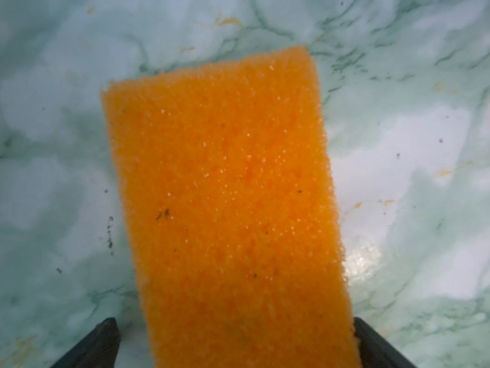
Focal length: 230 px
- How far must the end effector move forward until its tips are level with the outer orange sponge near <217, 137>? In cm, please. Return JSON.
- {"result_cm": 1.2}
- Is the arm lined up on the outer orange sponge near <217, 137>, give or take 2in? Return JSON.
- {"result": false}
